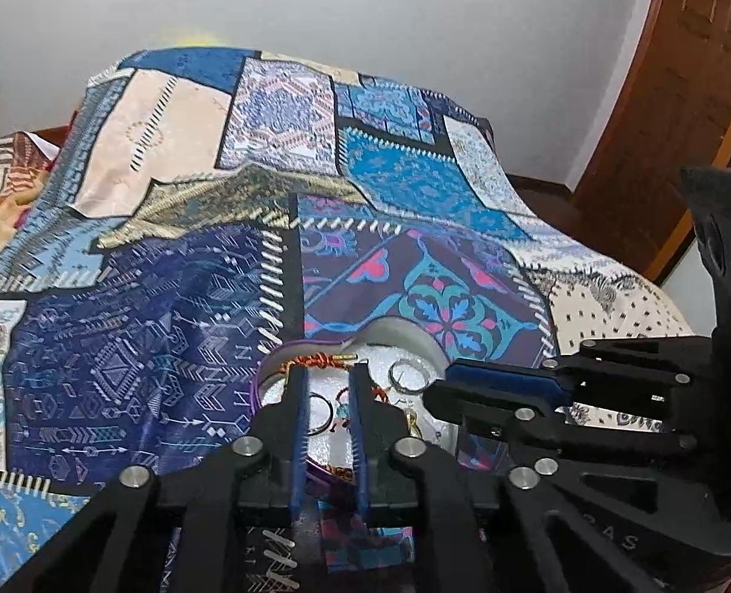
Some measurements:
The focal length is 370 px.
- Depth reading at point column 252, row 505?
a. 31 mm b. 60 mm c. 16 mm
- b
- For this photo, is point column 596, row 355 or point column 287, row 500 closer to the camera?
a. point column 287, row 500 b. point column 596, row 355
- a
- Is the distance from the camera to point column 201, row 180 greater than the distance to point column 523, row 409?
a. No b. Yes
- b
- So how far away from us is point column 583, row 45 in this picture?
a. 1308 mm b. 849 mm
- a
